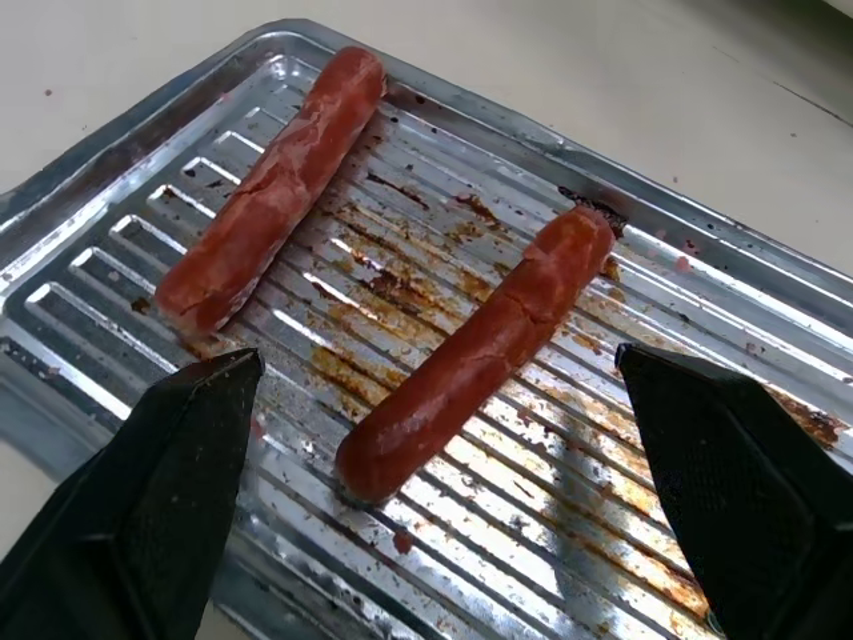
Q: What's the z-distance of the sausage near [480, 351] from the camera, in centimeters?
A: 11.4 cm
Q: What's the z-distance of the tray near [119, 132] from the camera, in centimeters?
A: 14.5 cm
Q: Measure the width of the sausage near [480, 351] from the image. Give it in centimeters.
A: 1.5 cm
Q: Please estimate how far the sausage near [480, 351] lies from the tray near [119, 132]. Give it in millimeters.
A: 117 mm
